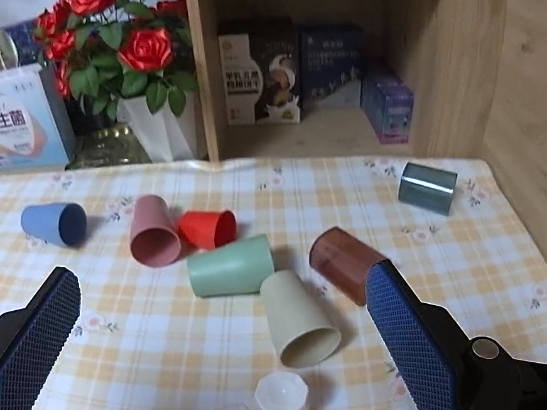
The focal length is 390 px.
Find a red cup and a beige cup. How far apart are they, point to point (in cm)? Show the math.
Red cup: pixel (206, 229), depth ≈ 53.3 cm
Beige cup: pixel (304, 328), depth ≈ 36.6 cm
Difference in the image plane ≈ 13.1 cm
Depth difference = 53.3 - 36.6 = 16.7 cm
Straight-line distance = √(difference in the image plane² + depth difference²) = √(13.1² + 16.7²) = 21.2 cm
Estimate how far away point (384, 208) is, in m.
0.60
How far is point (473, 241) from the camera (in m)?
0.51
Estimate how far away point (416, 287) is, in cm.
46.2
